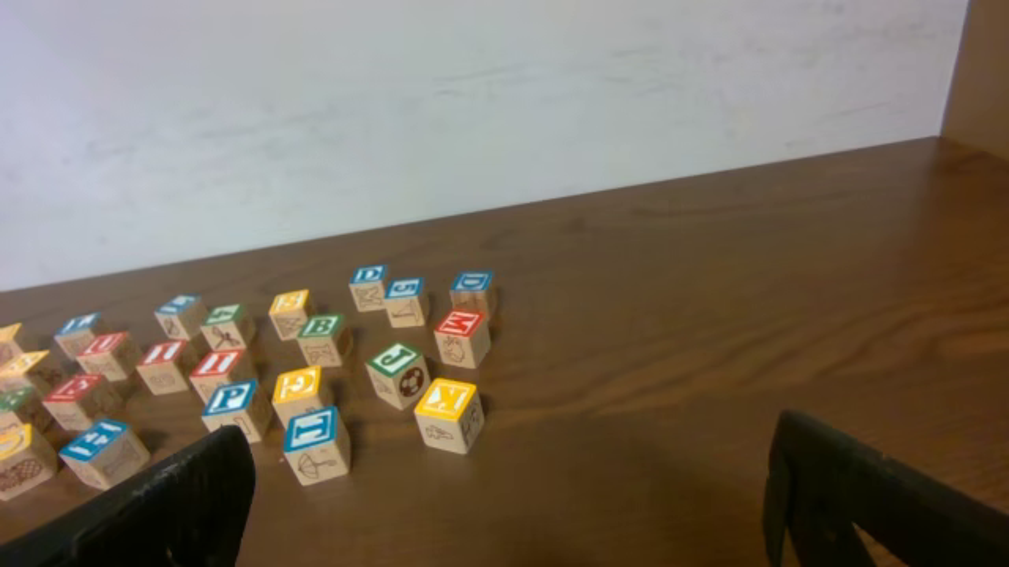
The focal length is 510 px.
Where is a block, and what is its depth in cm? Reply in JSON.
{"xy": [450, 410], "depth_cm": 30.1}
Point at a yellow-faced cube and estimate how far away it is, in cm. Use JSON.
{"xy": [29, 463], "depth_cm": 33.3}
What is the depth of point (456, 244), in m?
0.553
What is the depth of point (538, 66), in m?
0.545
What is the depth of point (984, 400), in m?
0.282
